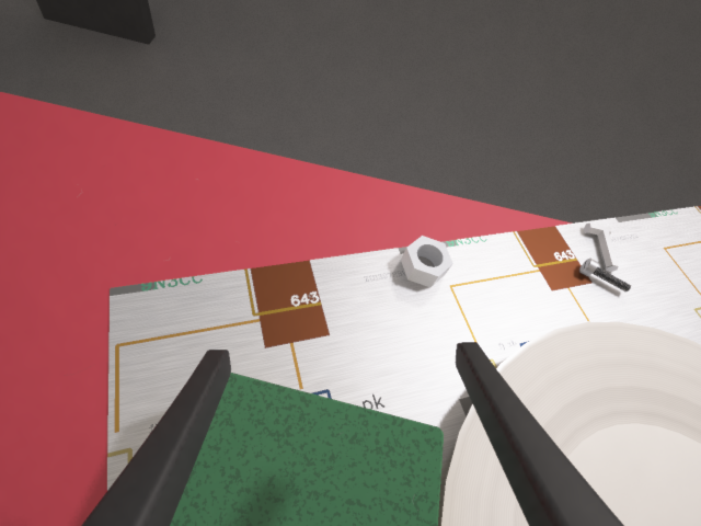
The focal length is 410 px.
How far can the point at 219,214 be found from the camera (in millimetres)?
250

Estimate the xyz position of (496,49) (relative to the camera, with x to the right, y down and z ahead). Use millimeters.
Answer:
(775, -1128, 2155)

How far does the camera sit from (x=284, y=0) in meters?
2.027

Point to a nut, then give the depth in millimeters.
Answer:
(428, 252), 255 millimeters

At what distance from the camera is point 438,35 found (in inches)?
83.60

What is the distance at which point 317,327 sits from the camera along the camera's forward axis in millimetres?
221

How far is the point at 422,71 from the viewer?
1.908 metres

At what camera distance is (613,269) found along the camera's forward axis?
11.01 inches

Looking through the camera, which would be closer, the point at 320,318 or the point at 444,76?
the point at 320,318

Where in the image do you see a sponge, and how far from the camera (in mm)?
[310, 464], 149 mm

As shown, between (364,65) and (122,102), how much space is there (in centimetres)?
101.7

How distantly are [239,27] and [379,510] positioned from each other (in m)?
2.095

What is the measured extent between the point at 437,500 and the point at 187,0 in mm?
2287

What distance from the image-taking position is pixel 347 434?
6.17 inches

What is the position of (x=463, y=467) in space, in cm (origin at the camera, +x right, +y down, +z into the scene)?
(5.0, 9.0, 17.9)

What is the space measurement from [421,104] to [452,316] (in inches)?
67.06

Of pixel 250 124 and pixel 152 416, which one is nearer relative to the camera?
pixel 152 416

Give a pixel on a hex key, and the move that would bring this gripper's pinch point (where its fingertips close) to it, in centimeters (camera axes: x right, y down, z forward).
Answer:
(604, 244), offset (18.2, -4.0, 17.2)

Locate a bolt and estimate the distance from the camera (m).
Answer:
(608,277), 0.270 m

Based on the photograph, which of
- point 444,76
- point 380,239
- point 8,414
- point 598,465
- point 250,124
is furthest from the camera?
point 444,76

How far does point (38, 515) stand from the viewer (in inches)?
6.22
